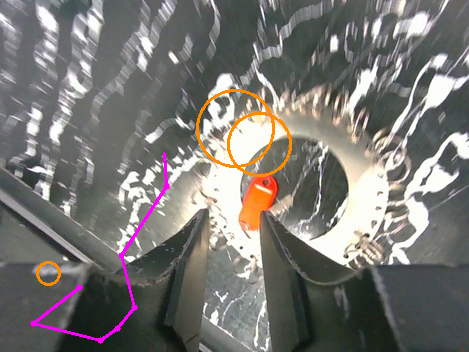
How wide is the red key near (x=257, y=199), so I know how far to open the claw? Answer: The red key near (x=257, y=199): about 2.4cm.
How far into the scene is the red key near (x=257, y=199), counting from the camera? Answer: The depth is 23.5cm.
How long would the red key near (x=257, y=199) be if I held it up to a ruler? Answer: Roughly 5.3cm.
